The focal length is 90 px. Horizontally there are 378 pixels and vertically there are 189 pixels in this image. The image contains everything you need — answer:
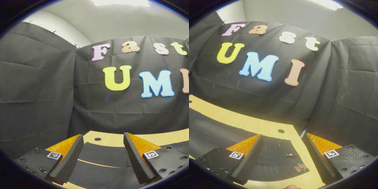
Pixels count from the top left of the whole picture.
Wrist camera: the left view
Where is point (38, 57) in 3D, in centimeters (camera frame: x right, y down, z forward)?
(-46.6, -33.4, 51.5)

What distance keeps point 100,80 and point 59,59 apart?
0.444 metres

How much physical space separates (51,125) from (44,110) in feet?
0.544

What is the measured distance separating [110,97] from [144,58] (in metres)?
0.439

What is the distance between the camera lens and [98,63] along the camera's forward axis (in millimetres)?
652

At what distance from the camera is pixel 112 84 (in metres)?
0.590

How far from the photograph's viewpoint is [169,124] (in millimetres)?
379

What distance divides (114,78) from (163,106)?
421 mm

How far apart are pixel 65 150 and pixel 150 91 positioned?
0.582 metres

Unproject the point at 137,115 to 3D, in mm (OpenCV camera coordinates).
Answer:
(290, 165, 503)

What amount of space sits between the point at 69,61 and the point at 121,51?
50.1 cm

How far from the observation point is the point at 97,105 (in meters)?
0.638

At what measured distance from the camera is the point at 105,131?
0.592 meters

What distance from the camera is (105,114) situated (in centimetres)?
60.4

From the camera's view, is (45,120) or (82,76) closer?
(45,120)

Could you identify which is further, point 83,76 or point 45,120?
point 83,76

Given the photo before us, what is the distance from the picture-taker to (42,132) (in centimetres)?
55.3

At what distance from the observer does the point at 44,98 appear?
0.587 m

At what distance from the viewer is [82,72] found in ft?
2.403

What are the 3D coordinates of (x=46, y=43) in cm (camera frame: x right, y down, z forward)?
(-45.7, -52.4, 54.1)
